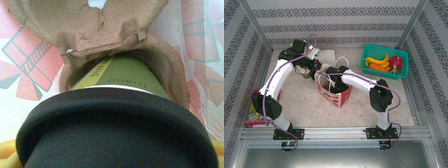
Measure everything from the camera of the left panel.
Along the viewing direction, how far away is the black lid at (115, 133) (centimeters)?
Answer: 5.0 centimeters
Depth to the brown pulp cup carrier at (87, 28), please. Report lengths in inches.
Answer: 5.0 inches
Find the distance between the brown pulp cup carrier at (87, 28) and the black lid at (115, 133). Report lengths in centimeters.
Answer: 10.7 centimeters
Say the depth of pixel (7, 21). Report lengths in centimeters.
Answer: 13.5 centimeters
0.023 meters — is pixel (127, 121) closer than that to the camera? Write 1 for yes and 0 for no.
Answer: 0
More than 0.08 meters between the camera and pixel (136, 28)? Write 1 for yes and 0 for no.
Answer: 1
